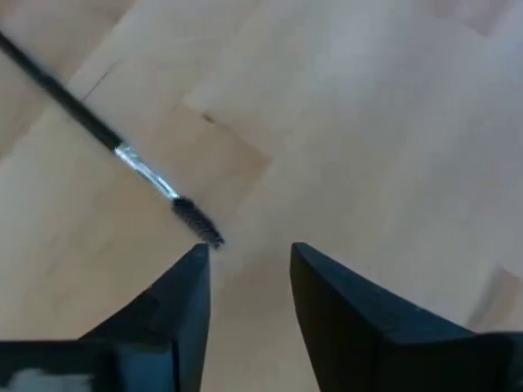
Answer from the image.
Relative to the gripper, the thin brush at x=185, y=208 is on the left.
The distance from the camera to the thin brush at x=185, y=208 is fourteen centimetres.
